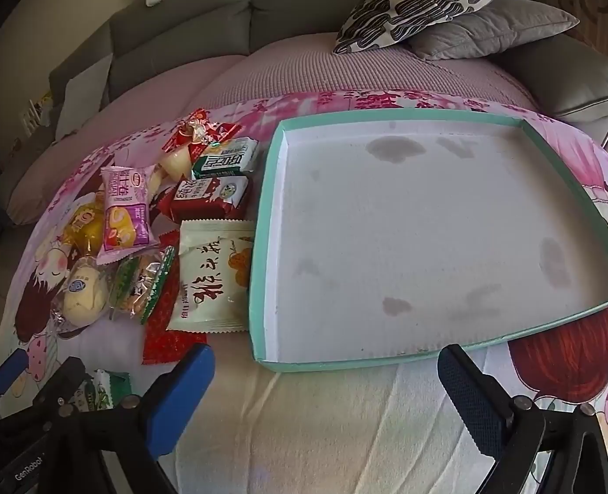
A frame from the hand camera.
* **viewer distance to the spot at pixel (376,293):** 164 mm
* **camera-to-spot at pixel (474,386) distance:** 66 mm
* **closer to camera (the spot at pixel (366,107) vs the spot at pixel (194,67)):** The spot at pixel (366,107)
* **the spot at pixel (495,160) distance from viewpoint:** 216 mm
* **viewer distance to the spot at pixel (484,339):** 131 mm
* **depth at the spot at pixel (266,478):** 109 mm
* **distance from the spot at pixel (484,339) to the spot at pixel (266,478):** 155 mm
